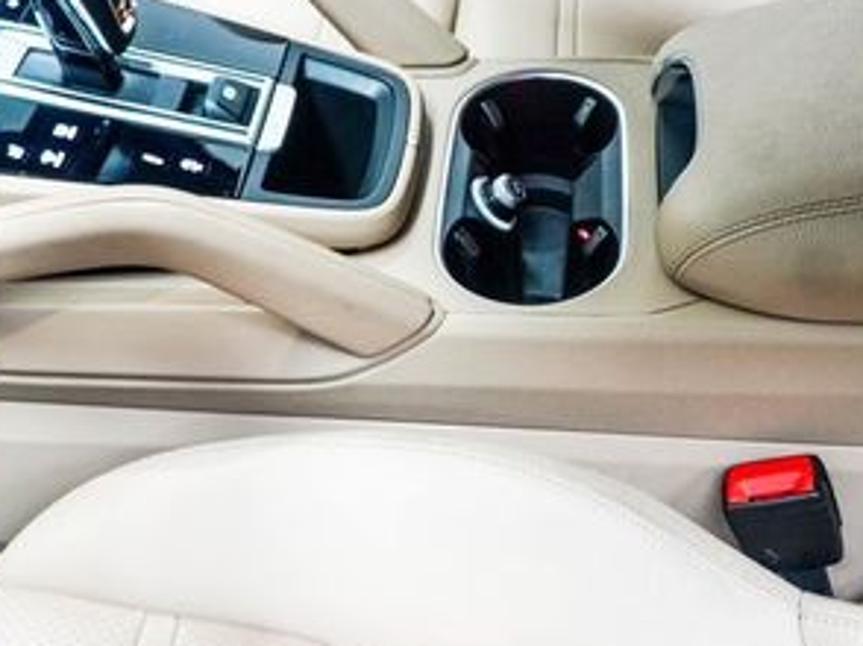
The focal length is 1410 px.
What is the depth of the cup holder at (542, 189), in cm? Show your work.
Opposite edges: (532, 73), (532, 306)
True span: about 12.0 cm
Span in pixels = 306 - 73 = 233 px
Depth = focal length * true span / span in pixels = 1410 * 12.0 / 233 = 72.6 cm
